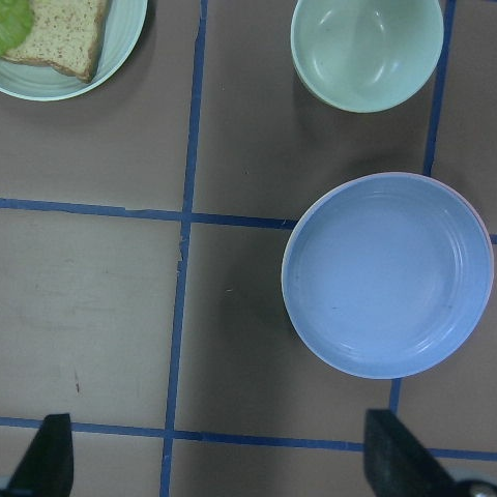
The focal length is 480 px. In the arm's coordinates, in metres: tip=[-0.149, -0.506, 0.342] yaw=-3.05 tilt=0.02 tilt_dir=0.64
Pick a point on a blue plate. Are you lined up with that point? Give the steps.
Blue plate: pixel (387, 269)
Spot straight below the gripper: (194, 267)
Offset right in the image ≈ 0.202 m
Offset up in the image ≈ -0.003 m
Image right, in the arm's axes = (cos(yaw), sin(yaw)) = (cos(-3.05), sin(-3.05)) = (-0.996, -0.091)
Image up, in the arm's axes = (-sin(yaw), cos(yaw)) = (0.091, -0.996)
Move = offset right × image right + offset up × image up = 0.202 × (-0.996, -0.091) + (-0.003) × (0.091, -0.996) = (-0.201, -0.015) m
Target = tip + move = (-0.149, -0.506) + (-0.201, -0.015) = (-0.350, -0.521) m
Length of the move = √((-0.201)² + (-0.015)²) = 0.202 m
Lined up (within 0.02 m)? 0.202 ≥ 0.02, so no
